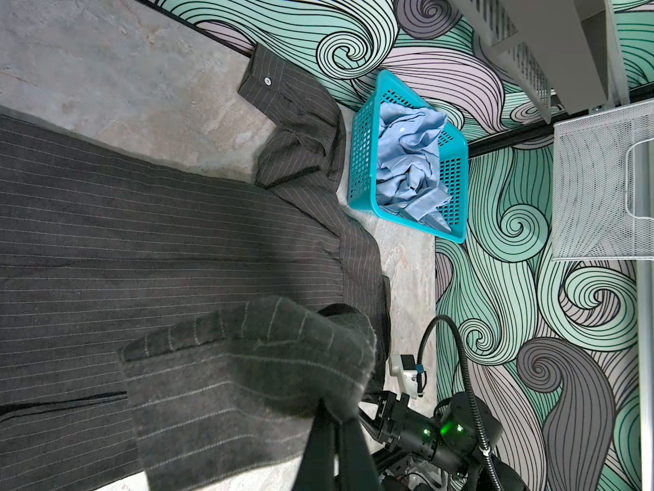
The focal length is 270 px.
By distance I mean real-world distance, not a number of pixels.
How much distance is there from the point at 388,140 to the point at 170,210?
0.442 meters

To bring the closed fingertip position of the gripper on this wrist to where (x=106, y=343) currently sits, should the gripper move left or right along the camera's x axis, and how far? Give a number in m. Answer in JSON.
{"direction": "left", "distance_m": 0.261}

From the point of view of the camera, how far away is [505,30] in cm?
25.3

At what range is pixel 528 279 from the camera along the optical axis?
68.0cm

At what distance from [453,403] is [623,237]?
44.6cm

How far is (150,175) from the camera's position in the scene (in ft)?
1.208

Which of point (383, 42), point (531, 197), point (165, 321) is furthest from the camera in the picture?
point (531, 197)

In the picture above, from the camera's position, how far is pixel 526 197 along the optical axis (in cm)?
69.4

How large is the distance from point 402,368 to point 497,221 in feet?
1.616

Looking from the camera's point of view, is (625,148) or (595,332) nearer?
(625,148)

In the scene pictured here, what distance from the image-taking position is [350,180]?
1.920ft

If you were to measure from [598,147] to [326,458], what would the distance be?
0.746m

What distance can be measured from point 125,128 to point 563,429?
0.993 meters

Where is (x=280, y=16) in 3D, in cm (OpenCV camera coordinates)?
(-7.0, -32.3, 42.4)

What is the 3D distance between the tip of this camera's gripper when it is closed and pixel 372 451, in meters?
0.653

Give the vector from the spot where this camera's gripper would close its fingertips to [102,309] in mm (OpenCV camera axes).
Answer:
(-267, 19, 237)

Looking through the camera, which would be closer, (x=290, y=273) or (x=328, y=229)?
(x=290, y=273)

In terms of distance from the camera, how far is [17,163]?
29.6 centimetres

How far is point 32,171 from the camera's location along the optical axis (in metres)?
0.302

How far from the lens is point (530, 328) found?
2.206 ft

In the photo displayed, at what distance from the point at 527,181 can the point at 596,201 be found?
181mm

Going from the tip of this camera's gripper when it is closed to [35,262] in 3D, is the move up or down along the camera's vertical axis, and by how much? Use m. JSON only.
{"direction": "up", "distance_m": 0.036}

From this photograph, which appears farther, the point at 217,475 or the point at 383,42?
the point at 383,42

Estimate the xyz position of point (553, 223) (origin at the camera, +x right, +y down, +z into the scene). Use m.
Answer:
(0.484, -0.043, 0.576)

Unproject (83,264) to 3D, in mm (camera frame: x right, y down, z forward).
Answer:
(-280, 20, 322)

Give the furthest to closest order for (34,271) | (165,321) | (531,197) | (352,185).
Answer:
(531,197), (352,185), (165,321), (34,271)

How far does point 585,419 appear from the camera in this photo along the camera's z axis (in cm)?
58.4
